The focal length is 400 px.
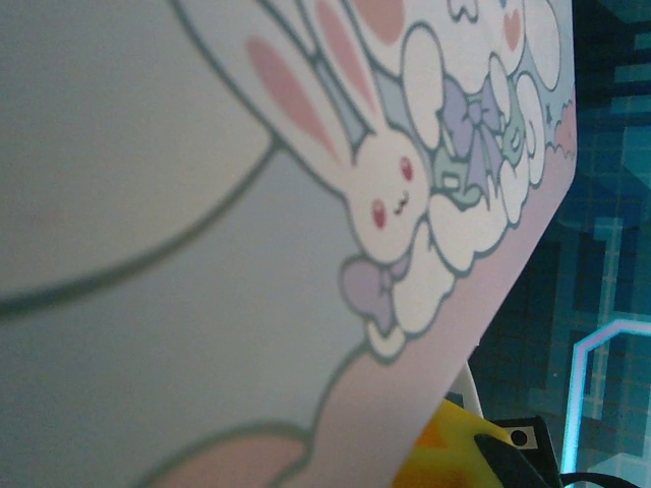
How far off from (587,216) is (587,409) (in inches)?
11.34

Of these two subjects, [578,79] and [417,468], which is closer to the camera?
[417,468]

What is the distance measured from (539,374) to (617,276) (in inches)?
7.33

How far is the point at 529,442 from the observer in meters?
0.156

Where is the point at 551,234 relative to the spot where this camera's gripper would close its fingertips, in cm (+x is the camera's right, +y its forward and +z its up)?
(34.4, 50.7, 4.8)

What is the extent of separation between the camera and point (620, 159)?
1.841ft

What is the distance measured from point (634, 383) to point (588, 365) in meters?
0.058

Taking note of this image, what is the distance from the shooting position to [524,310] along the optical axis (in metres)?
0.619

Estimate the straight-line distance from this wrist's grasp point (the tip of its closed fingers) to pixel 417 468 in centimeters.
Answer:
3.7

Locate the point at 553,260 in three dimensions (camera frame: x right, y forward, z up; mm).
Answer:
(349, 600, -26)

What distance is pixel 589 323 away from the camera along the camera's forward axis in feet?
1.906

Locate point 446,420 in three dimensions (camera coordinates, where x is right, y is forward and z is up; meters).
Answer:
(0.020, 0.066, -0.030)

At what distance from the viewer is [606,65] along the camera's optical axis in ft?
1.856

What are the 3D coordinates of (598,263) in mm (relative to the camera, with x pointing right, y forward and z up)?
(401, 575, -30)

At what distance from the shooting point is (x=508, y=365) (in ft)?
2.070

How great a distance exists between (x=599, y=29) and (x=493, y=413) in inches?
23.80

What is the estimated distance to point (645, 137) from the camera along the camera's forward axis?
0.549 metres

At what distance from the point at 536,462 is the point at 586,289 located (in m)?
0.528

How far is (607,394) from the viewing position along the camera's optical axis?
0.573 meters

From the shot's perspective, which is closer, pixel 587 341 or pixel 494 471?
pixel 494 471

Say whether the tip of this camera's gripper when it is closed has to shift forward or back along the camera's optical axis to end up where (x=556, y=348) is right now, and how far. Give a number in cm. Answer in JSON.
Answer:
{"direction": "forward", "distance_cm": 50.7}

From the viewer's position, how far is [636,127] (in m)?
0.553

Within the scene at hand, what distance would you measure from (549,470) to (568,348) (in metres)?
0.532

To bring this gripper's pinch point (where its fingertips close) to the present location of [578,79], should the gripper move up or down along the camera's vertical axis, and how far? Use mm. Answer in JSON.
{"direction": "up", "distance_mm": 278}

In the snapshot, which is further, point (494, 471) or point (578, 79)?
point (578, 79)
